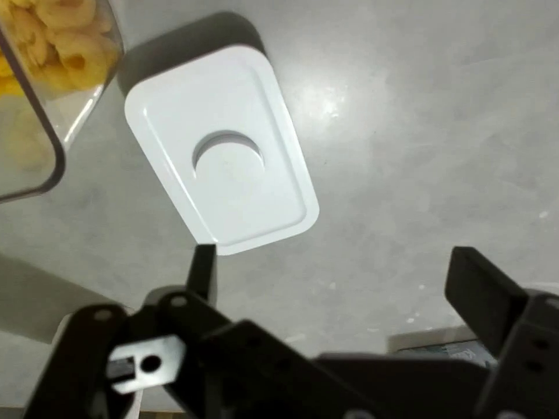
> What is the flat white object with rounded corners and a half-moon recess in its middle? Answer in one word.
Lid
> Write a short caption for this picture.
Robot gripper above a white lid
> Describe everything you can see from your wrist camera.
A white rectangular lid with rounded corners lies at an angle on a grey, slightly speckled surface. At the upper left is part of a clear container with yellow pieces in it, and your black gripper fingers reach in from the bottom. Something partly hidden shows at the lower right, between your fingers.
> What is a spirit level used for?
A spirit level is used to check whether a surface is perfectly horizontal or vertical.
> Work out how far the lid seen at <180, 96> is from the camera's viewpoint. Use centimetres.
28.2
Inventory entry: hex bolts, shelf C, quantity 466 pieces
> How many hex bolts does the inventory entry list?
The entry lists 466 hex bolts.
